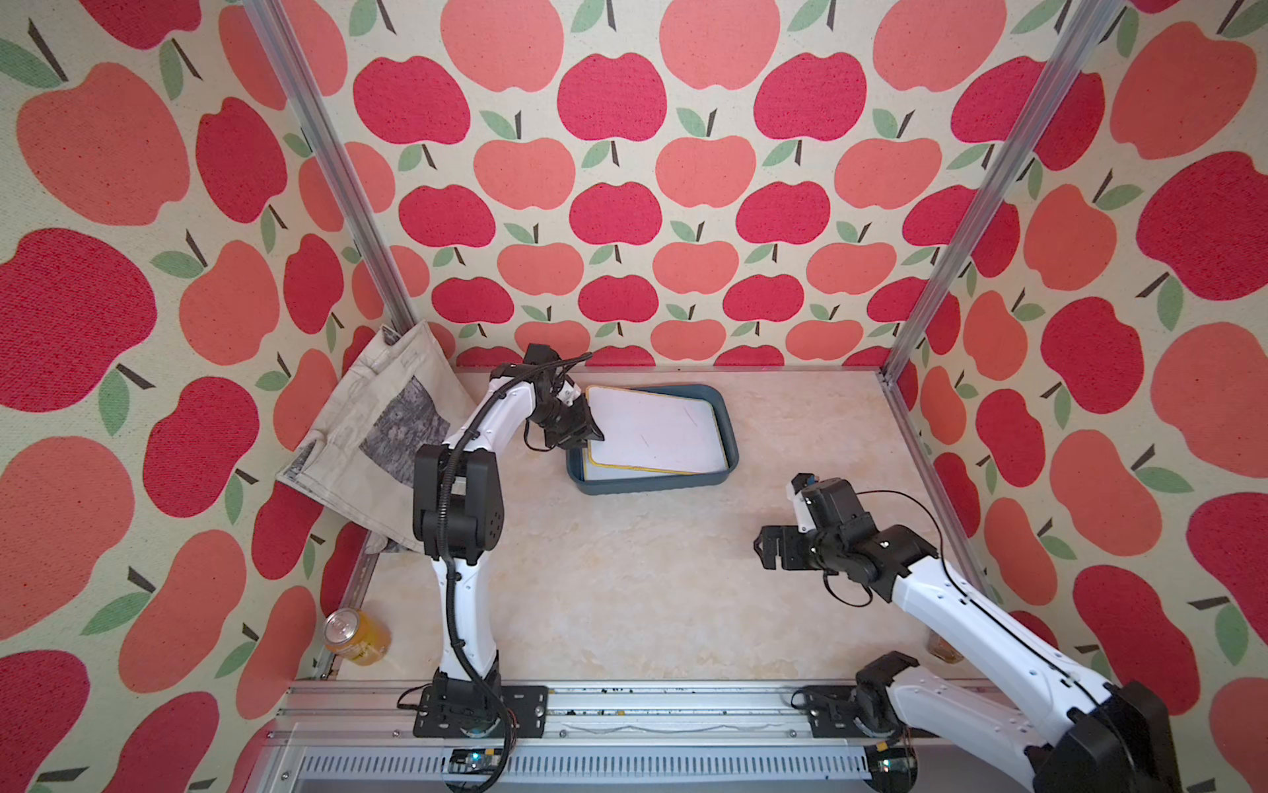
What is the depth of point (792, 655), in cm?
81.0
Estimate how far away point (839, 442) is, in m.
1.103
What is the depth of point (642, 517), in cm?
97.3
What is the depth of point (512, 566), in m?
0.926
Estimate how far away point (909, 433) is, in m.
1.154
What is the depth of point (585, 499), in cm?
100.2
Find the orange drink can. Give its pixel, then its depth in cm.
(365, 638), 74.1 cm
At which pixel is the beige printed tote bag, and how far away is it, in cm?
(411, 402), 90.6 cm
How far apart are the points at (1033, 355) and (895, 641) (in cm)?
54.1
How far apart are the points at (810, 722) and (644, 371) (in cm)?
80.5
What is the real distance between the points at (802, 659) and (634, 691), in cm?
28.5
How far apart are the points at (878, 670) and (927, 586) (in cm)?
22.7
